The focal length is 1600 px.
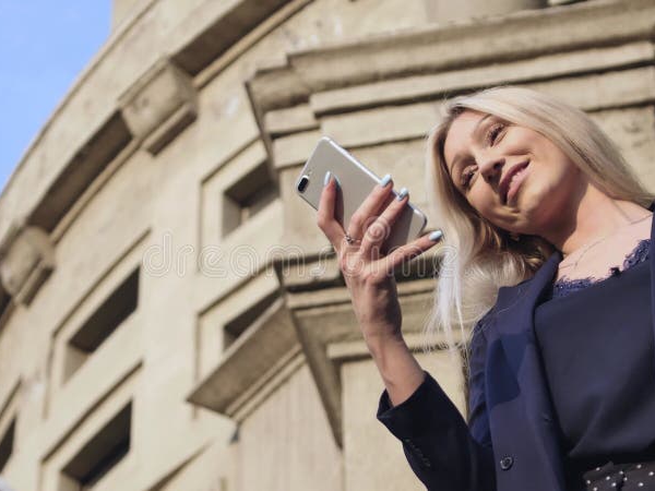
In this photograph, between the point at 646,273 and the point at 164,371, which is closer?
the point at 646,273

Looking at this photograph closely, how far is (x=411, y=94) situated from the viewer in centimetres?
733

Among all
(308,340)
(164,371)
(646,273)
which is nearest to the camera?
(646,273)

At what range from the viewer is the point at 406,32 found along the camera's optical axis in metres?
7.34

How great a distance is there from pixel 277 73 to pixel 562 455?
4.61m

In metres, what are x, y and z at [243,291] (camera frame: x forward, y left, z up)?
(12.13, 0.63, -0.35)

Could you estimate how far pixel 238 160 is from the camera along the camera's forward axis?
1305 centimetres

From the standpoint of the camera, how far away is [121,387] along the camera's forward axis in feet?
43.7

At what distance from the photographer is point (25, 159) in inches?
641

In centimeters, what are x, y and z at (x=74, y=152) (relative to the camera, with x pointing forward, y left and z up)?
(1506, 239, 88)

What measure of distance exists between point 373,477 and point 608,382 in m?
2.87

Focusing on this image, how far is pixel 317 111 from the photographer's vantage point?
7.57 metres

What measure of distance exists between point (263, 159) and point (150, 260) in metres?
1.56

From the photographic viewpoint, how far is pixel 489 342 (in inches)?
157

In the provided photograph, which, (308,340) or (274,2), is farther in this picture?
(274,2)

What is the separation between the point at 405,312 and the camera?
660cm

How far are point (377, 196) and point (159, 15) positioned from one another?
1125 cm

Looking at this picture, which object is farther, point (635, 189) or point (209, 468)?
point (209, 468)

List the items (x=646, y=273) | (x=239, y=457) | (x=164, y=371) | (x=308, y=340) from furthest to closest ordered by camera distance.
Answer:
(x=164, y=371), (x=239, y=457), (x=308, y=340), (x=646, y=273)

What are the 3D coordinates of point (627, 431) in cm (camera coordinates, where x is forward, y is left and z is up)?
(347, -65, -40)

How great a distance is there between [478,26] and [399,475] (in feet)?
7.07

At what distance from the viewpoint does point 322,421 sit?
9.38m

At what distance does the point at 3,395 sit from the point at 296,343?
723 centimetres
